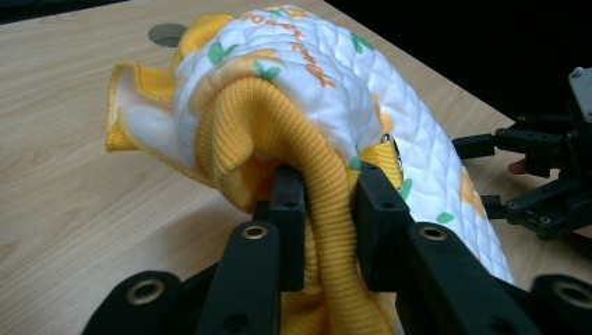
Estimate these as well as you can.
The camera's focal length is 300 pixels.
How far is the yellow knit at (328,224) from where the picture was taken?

8.7 centimeters

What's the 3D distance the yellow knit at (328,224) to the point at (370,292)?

2.2 centimeters

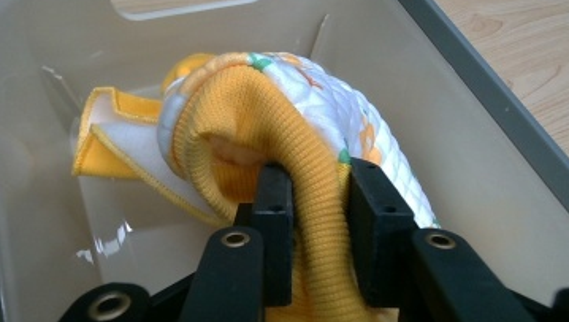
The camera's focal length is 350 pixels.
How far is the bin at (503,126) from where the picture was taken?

14.8 centimeters

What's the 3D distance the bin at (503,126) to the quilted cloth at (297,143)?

11.1 centimeters

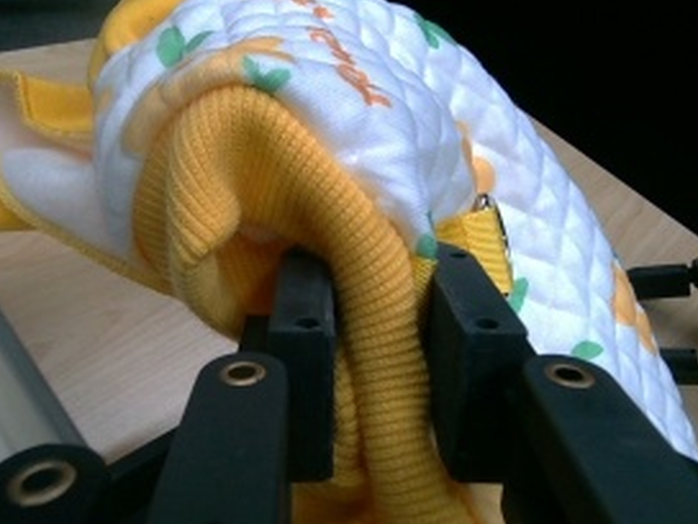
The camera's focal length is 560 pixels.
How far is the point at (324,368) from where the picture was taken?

7.5 centimeters

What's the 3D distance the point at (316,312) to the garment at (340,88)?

3.6 centimeters

